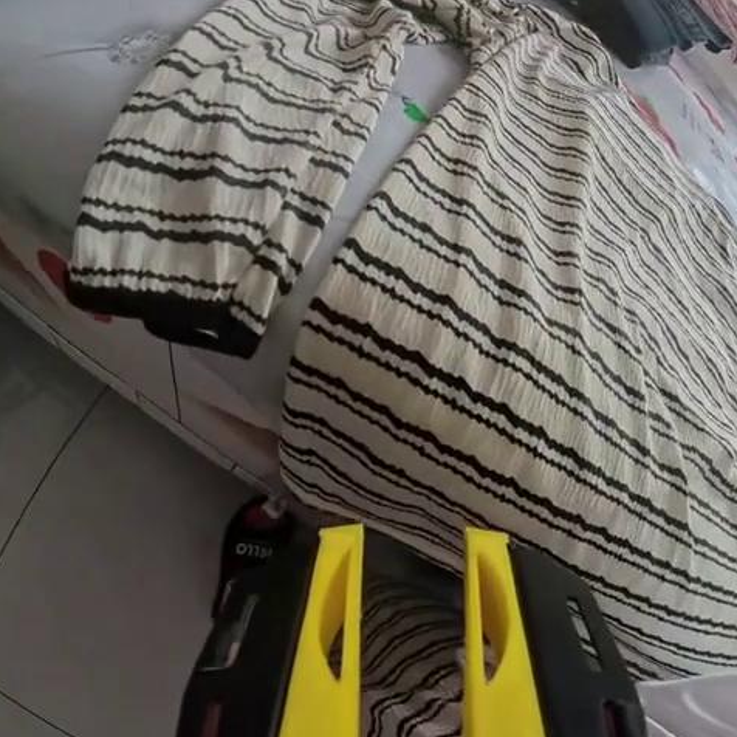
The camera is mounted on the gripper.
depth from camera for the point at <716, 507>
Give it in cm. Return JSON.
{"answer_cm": 27.7}
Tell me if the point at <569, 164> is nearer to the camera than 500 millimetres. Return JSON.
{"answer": true}
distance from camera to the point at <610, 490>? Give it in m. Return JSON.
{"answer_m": 0.232}
